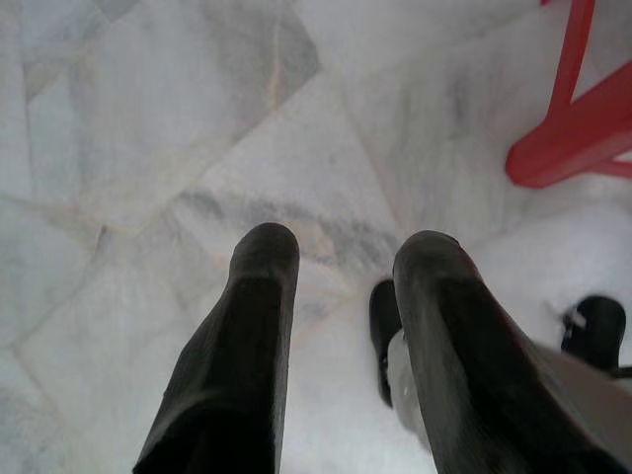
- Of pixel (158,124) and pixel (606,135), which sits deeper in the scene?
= pixel (158,124)
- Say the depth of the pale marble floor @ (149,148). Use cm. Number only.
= 69.5
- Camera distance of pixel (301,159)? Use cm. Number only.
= 65.8
